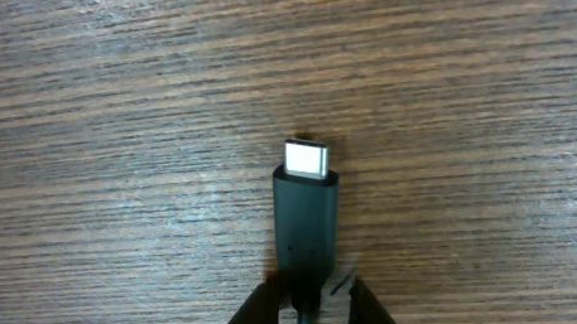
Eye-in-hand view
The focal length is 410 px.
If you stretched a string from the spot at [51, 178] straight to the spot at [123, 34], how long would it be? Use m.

0.038 m

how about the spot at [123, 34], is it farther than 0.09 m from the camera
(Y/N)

N

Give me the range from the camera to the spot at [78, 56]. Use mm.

75 mm

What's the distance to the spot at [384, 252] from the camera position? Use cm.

8.7 cm

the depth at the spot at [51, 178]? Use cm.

8.9 cm

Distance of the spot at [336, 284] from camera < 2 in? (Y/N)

N

